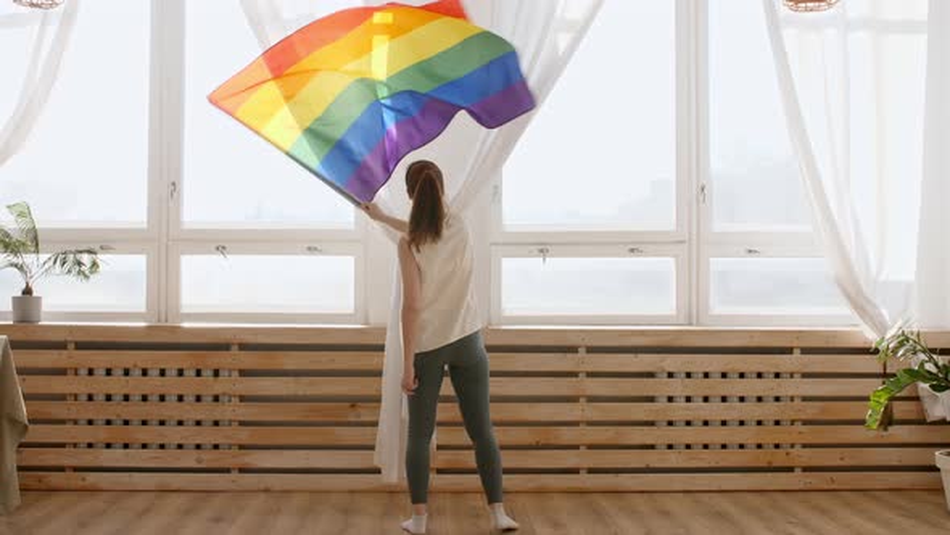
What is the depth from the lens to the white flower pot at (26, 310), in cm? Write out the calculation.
Edge pixels: (11, 309), (42, 309)
Actual size across the line of sight ≈ 14.1 cm
Apparent size = 42 - 11 = 31 px
Focal length ≈ 1030 px
Distance = focal length * actual size / apparent size = 1030 * 14.1 / 31 = 468.5 cm
